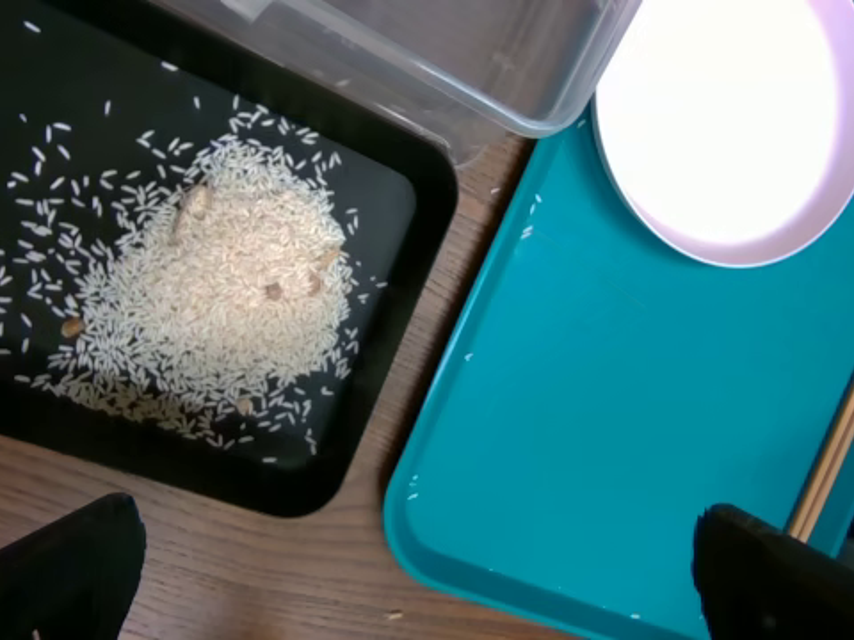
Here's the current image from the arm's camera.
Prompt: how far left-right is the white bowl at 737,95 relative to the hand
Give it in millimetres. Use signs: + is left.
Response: -189

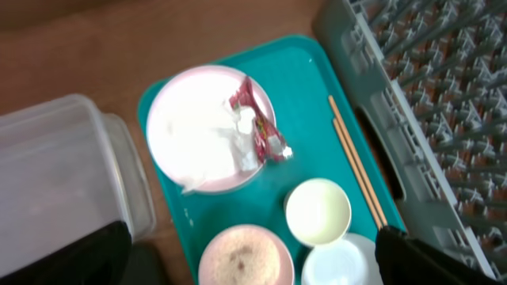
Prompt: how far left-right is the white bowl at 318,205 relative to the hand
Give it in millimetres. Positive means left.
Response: -76

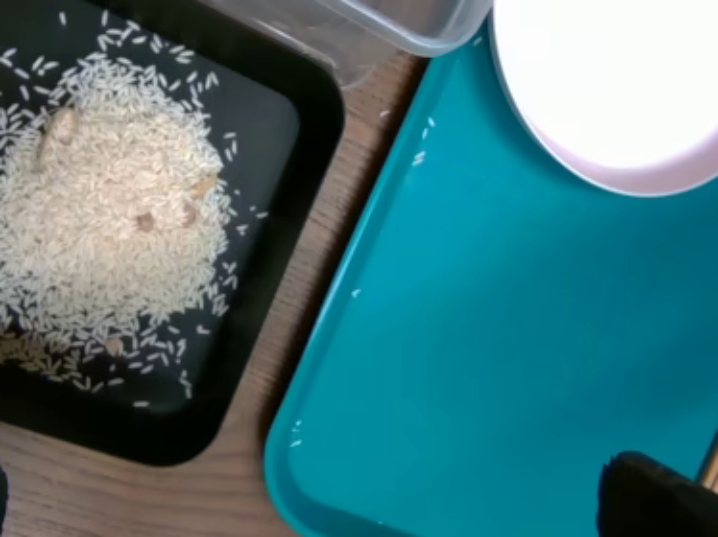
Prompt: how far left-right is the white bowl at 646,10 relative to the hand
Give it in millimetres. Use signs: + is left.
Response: -189

